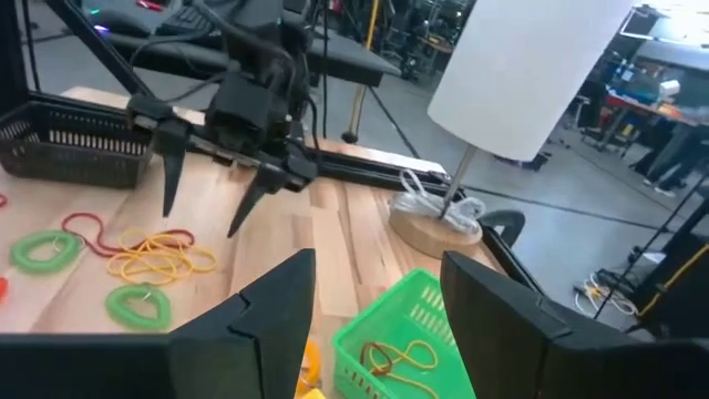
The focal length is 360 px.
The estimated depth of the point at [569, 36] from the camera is 37.5 cm.
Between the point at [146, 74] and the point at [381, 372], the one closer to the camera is the point at [381, 372].
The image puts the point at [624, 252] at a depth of 288.3 cm.
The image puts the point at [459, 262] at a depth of 9.5 cm.
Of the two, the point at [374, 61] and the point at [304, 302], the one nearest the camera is the point at [304, 302].
